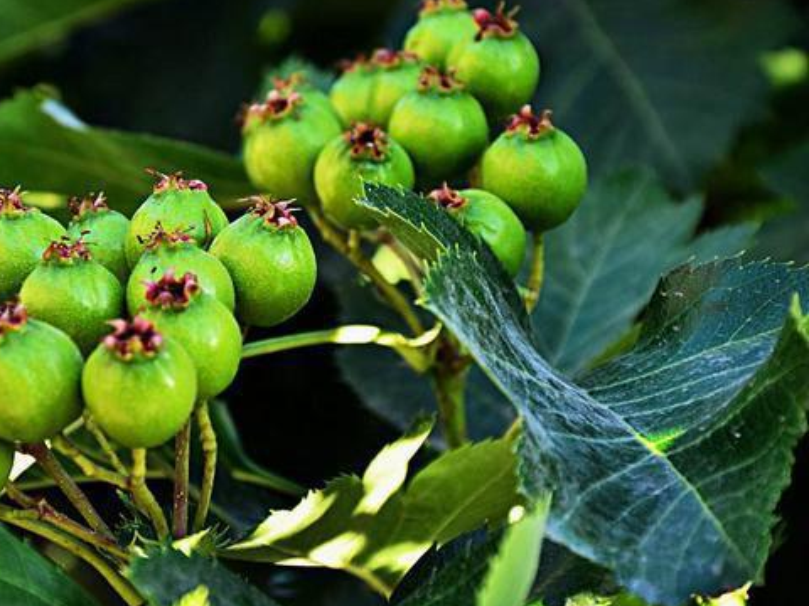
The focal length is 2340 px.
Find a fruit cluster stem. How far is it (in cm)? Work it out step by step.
Position in the image: (206, 463)
Edge pixels: (201, 529), (206, 403)
Size in pixels = sqrt((206 - 201)^2 + (529 - 403)^2) = 126 px
Physical size ≈ 1.3 cm
Depth = focal length * physical size / size in pixels = 2340 * 1.3 / 126 = 24.1 cm
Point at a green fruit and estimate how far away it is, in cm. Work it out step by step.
Position in the image: (26, 377)
Edge pixels: (17, 305), (32, 440)
Size in pixels = sqrt((32 - 17)^2 + (440 - 305)^2) = 136 px
Physical size ≈ 1.3 cm
Depth = focal length * physical size / size in pixels = 2340 * 1.3 / 136 = 22.4 cm
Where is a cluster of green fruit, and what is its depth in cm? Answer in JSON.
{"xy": [83, 325], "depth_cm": 23.1}
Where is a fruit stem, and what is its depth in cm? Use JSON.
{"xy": [68, 546], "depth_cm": 23.9}
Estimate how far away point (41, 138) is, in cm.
32.3
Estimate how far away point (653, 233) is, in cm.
32.0
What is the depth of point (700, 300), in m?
0.255
